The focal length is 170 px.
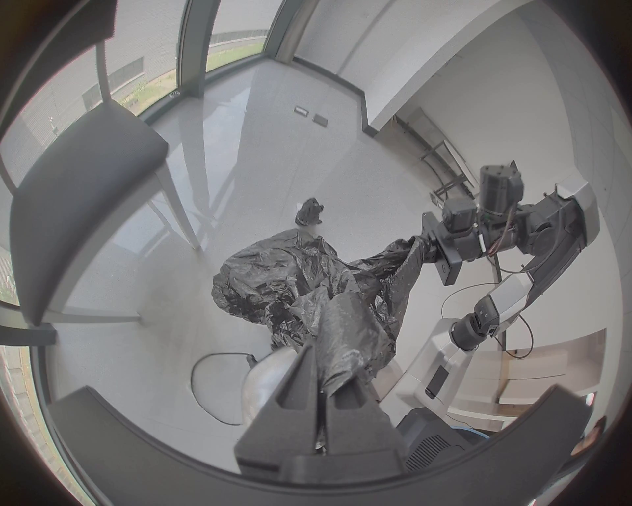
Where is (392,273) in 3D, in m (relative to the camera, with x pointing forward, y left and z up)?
(0.169, -0.080, -0.021)

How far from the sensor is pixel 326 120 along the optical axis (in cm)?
117.1

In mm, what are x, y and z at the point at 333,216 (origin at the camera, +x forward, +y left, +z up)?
(869, -92, 194)

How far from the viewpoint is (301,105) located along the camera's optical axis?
1.109 meters

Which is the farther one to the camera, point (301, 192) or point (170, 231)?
point (301, 192)

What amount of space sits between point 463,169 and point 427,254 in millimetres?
2060

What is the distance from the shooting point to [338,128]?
1208mm

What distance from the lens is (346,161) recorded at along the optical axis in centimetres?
108.5

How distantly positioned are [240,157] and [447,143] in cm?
227.0

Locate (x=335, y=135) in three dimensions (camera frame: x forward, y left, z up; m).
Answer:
(1.144, -0.150, 0.915)

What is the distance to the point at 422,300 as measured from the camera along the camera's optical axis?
0.984 metres

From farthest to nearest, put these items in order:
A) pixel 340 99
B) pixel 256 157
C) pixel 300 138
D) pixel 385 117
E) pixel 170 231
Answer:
pixel 340 99
pixel 385 117
pixel 300 138
pixel 256 157
pixel 170 231

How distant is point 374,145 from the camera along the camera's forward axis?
1.376m

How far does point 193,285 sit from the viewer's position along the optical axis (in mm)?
506

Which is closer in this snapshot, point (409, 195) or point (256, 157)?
point (256, 157)

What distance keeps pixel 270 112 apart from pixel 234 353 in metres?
1.382

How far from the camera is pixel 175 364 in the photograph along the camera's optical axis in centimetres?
39.8

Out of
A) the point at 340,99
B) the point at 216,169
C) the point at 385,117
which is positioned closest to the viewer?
the point at 216,169

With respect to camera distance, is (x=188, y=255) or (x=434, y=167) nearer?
(x=188, y=255)

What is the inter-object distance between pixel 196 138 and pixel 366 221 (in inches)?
41.27

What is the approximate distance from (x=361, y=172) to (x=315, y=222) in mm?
694

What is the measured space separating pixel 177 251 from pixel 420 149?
311.0 cm

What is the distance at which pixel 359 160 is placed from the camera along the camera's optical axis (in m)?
1.160
